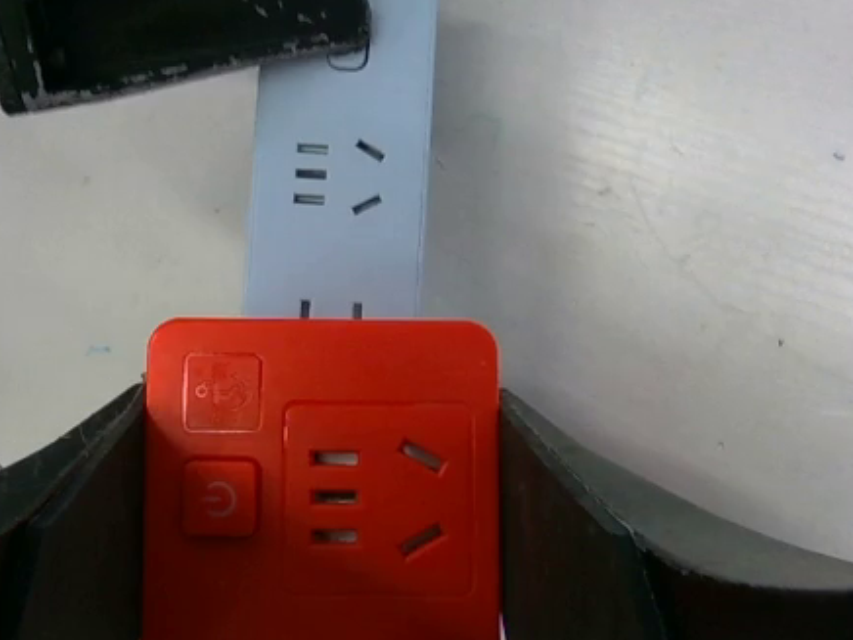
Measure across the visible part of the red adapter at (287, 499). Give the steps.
Physical size ≈ 5.8 cm
Edge pixels: (145, 498), (497, 501)
Size in pixels = √((497 − 145)² + (501 − 498)²) = 352 px
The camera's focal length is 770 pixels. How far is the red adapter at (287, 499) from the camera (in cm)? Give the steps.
Depth = focal length × physical size / size in pixels = 770 × 5.8 / 352 = 12.7 cm
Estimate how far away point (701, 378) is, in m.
0.204
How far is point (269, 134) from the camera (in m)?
0.188
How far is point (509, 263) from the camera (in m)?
0.236
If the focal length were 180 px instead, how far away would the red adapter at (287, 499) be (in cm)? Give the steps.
Depth = focal length × physical size / size in pixels = 180 × 5.8 / 352 = 3.0 cm
